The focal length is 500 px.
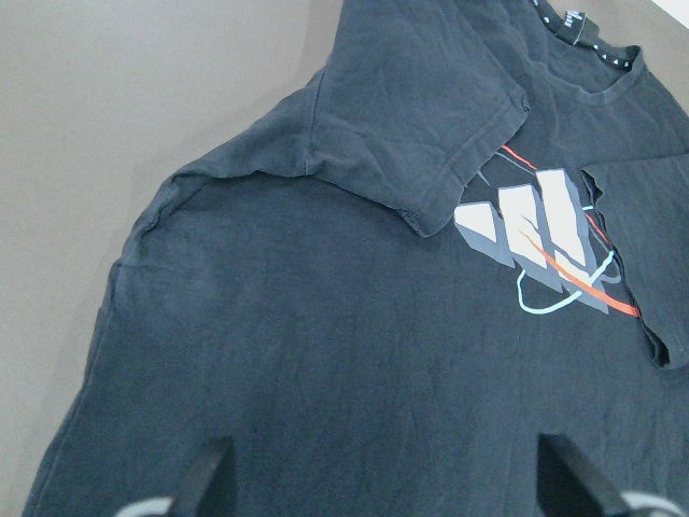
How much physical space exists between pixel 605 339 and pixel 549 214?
112mm

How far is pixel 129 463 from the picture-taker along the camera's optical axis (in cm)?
24.5

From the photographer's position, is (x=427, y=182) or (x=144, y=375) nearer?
(x=144, y=375)

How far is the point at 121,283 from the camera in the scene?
0.260 meters

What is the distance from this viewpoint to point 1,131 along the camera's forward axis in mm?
256

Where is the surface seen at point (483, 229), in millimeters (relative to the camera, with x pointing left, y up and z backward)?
(-106, 24, -383)

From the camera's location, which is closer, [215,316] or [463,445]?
[215,316]

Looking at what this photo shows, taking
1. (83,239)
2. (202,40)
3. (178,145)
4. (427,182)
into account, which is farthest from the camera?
(427,182)

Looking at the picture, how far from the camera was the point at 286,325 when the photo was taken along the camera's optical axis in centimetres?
29.7

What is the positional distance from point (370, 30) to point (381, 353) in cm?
23.1

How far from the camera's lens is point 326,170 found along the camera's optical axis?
324mm

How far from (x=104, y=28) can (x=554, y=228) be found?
1.168 feet

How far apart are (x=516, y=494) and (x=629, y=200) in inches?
11.28

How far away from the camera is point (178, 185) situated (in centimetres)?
28.0

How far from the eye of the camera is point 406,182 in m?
0.342

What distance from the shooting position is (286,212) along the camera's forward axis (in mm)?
314

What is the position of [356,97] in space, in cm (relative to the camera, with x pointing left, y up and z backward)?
(-0.8, 11.2, -34.4)

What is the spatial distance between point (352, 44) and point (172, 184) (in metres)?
0.168

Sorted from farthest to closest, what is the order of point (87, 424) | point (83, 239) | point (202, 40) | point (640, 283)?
1. point (640, 283)
2. point (202, 40)
3. point (83, 239)
4. point (87, 424)

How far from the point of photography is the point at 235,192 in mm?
302

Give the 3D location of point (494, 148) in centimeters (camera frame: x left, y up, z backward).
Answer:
(-11.8, 8.9, -39.5)

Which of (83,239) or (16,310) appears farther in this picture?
(83,239)

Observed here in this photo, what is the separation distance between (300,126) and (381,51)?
0.319 ft
